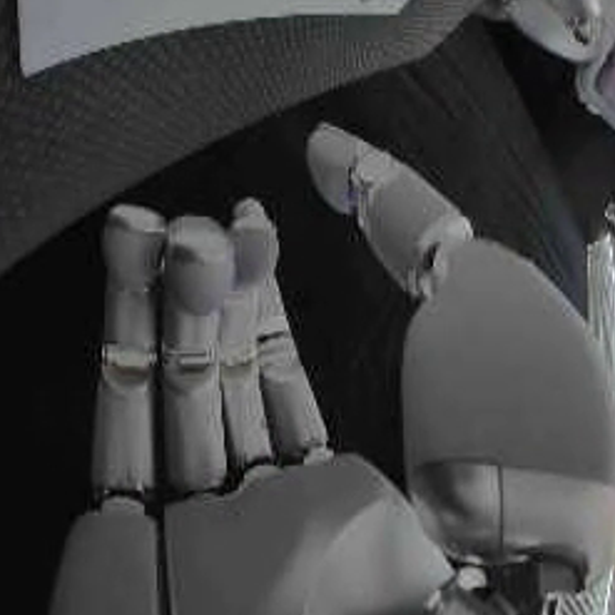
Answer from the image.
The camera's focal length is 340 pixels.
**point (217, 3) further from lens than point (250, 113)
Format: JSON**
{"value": false}

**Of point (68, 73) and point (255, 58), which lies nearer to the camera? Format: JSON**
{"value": "point (68, 73)"}

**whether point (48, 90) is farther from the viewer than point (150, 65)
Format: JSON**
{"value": false}

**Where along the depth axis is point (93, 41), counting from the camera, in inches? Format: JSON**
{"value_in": 4.6}

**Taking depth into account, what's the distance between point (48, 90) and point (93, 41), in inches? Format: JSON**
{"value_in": 1.2}

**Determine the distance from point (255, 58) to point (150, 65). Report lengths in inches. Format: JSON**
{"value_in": 4.0}

